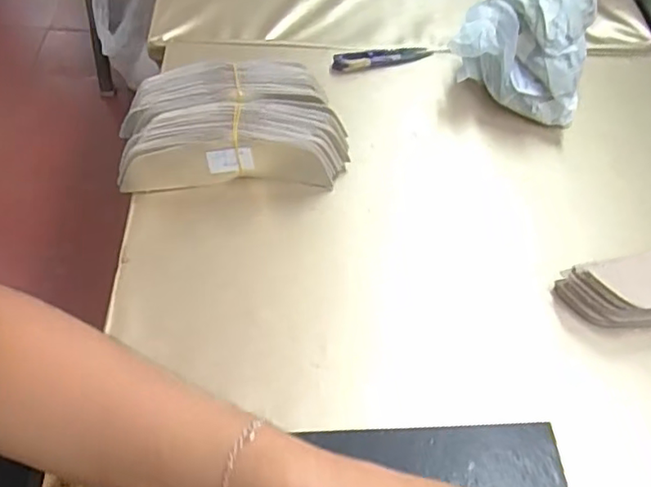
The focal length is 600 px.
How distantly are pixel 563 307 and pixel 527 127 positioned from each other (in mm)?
186

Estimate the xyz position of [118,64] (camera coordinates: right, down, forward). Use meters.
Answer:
(-0.317, -0.276, 0.922)

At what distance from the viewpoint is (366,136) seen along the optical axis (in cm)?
53.5

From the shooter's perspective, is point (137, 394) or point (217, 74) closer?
point (137, 394)

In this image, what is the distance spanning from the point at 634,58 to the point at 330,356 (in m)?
0.45

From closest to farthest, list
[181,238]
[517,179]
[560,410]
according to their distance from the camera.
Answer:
[560,410], [181,238], [517,179]

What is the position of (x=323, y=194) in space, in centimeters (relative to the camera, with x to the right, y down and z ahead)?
(-0.2, -4.0, 49.1)

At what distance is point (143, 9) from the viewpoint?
0.87 m

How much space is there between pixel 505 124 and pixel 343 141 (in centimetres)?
16.2

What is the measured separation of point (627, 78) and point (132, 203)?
48.0cm

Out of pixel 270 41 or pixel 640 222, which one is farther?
pixel 270 41

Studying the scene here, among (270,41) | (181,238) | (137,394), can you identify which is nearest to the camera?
(137,394)

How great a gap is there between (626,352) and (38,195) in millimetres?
1570

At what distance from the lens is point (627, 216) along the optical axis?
1.652 feet

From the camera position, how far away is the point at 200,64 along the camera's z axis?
0.50 meters

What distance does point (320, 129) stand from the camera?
476 mm

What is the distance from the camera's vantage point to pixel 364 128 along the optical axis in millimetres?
541

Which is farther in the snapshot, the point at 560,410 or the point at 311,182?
the point at 311,182

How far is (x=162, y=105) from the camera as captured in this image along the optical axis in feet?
1.57

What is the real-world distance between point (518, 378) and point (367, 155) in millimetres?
223

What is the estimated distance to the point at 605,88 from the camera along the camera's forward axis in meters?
0.58

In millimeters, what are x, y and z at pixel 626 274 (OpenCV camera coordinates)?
(212, 22, 423)

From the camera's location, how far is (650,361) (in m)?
0.42
